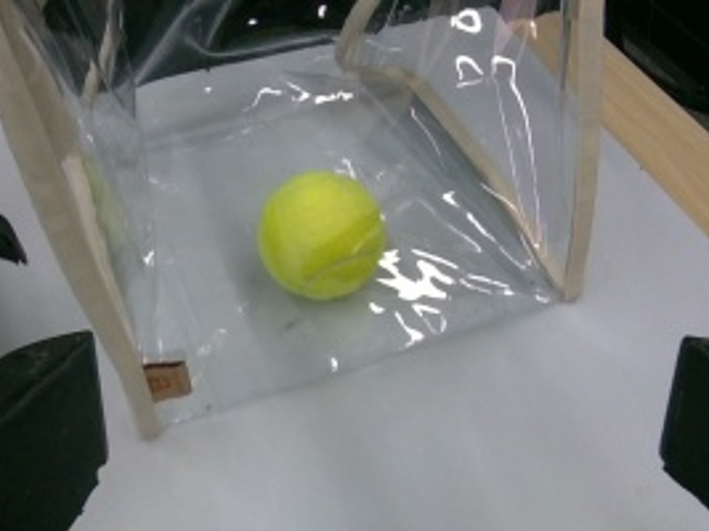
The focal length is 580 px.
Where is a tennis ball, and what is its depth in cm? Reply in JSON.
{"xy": [319, 234], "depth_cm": 27.6}
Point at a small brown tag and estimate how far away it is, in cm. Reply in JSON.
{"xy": [168, 375], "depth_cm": 24.3}
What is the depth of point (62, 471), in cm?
7.1
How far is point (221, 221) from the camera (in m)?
0.355
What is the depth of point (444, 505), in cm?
26.8
